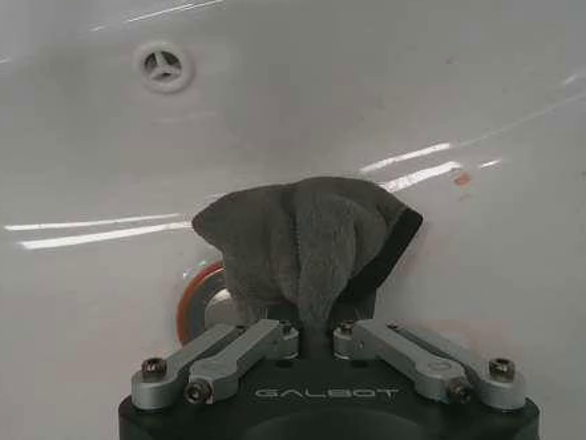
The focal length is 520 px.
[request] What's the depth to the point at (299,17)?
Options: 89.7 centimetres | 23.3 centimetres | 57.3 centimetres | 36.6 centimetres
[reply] 23.3 centimetres
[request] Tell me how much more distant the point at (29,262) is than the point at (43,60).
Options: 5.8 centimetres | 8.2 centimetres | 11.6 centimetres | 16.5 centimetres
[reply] 5.8 centimetres
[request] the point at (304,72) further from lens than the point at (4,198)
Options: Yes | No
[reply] No
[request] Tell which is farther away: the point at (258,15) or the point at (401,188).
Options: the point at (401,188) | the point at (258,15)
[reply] the point at (401,188)
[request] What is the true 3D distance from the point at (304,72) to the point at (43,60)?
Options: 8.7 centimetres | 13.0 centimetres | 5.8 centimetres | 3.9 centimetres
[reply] 13.0 centimetres
